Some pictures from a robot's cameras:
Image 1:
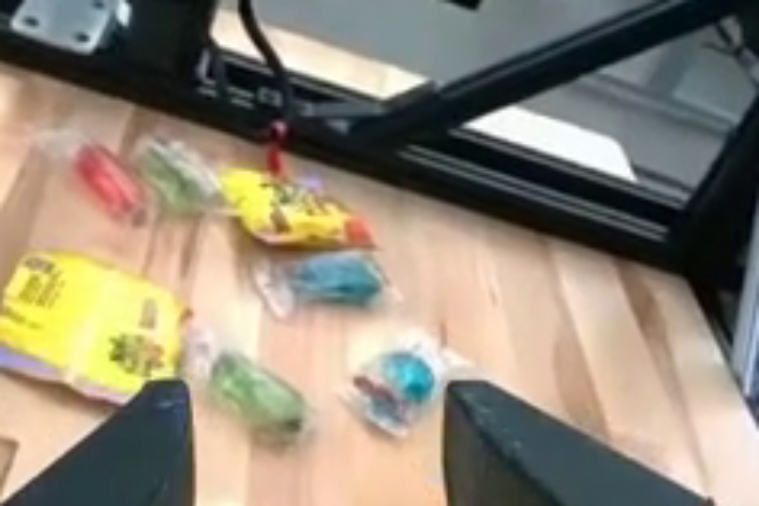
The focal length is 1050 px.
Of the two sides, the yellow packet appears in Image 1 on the left.
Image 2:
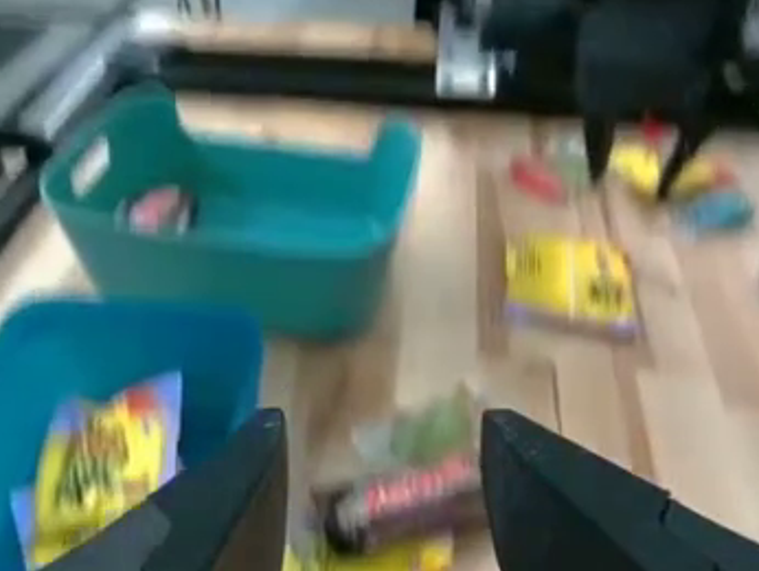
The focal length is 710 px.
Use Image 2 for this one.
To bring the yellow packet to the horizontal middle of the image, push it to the left.
